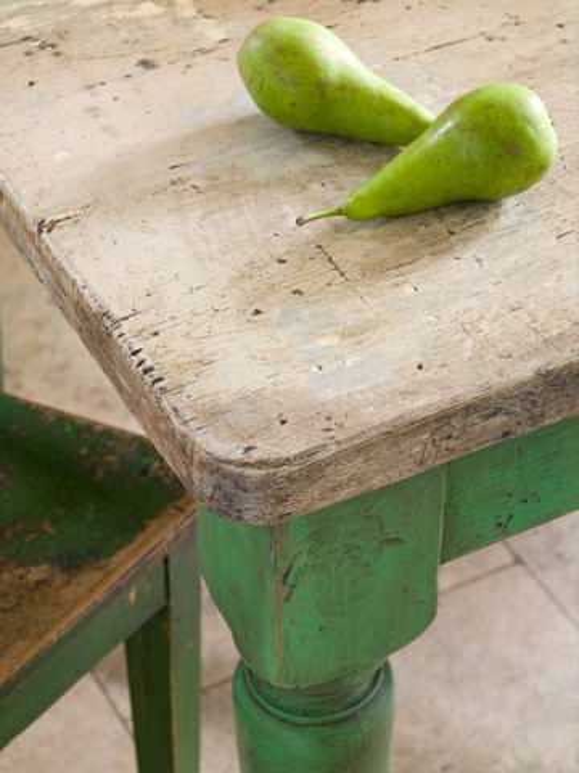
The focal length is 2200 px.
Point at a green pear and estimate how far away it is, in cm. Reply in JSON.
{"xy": [462, 158], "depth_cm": 101.4}
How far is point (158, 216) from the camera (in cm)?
102.7
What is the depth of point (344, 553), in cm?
96.4
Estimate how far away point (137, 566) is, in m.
1.22
